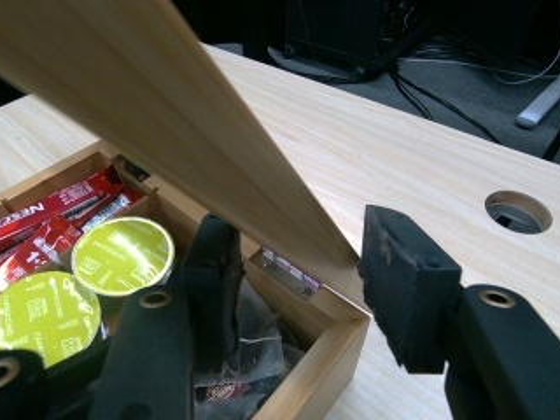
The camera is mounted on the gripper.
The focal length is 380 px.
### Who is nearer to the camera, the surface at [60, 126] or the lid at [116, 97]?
lid at [116, 97]

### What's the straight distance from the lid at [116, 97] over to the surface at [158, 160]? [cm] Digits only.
1.0

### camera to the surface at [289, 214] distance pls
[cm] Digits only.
7.3

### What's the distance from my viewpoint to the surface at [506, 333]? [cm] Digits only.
5.9

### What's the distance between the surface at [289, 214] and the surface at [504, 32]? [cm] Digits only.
183.4

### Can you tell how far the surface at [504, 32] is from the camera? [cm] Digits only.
151.7

